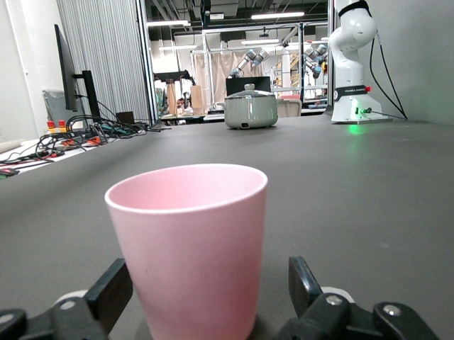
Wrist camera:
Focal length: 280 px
**Question:** What's the offset between my fingertips and the pink cup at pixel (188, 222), per axis of my own frame?
**Answer:** left 0.004 metres / up 0.051 metres / back 0.066 metres

